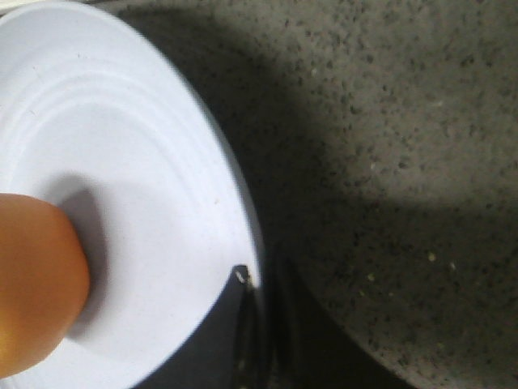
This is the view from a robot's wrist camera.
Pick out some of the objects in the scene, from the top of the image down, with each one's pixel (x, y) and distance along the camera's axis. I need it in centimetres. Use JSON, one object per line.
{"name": "white plate", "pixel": [96, 125], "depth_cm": 17.1}
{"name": "orange fruit", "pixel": [44, 281], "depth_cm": 15.0}

